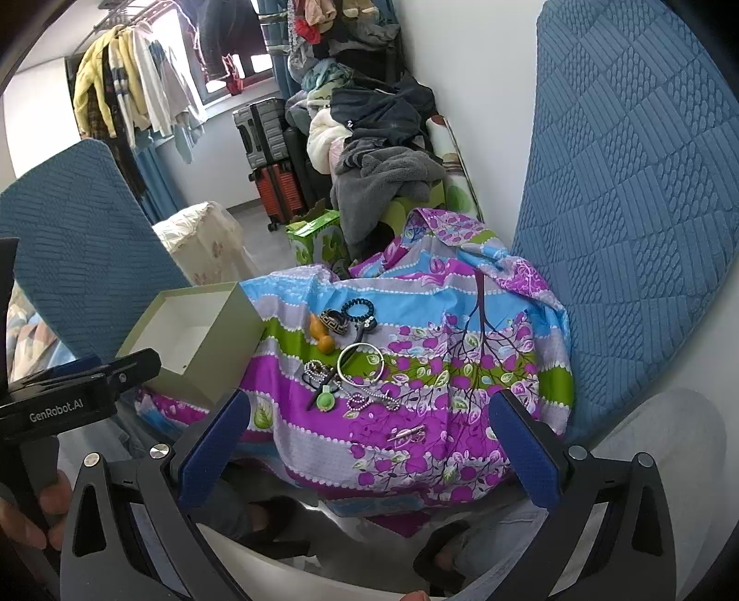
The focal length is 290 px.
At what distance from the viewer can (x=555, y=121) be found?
0.252 metres

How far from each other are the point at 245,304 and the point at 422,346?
0.283 metres

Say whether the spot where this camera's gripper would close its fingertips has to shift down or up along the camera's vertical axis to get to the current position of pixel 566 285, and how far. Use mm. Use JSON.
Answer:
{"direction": "up", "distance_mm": 69}

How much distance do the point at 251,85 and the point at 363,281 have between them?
6.542 feet

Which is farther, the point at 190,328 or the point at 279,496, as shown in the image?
the point at 279,496

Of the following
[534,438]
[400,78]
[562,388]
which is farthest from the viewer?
[400,78]

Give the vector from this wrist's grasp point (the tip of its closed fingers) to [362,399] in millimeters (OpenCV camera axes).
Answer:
(-7, 81, 227)

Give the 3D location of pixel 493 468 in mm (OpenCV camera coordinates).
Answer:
(146, 183, 266)

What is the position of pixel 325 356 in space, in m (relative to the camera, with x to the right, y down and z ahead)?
(-0.061, 0.071, 0.416)

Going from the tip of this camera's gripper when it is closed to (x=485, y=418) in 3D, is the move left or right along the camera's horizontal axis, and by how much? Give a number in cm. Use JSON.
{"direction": "right", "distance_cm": 14.5}

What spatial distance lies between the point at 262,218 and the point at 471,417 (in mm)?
2079

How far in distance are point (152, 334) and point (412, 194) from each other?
0.694m

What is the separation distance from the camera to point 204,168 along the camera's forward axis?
1.929 metres

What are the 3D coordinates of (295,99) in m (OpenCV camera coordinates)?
(-0.443, -1.303, 1.370)

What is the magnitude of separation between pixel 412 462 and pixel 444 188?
79.0 centimetres

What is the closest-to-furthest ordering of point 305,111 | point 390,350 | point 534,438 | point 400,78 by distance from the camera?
point 534,438 → point 390,350 → point 400,78 → point 305,111

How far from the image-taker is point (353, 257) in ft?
3.050

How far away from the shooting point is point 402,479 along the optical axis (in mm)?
272

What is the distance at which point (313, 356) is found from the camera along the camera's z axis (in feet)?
1.380

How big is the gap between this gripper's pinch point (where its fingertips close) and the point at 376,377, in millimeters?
257

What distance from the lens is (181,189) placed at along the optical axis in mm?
2015

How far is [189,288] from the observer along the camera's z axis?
0.449 metres

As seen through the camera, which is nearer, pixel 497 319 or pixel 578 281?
pixel 578 281

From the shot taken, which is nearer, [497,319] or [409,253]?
[497,319]

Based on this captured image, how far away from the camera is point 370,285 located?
51.8 cm

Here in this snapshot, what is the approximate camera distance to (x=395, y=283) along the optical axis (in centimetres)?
51.1

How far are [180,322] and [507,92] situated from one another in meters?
0.852
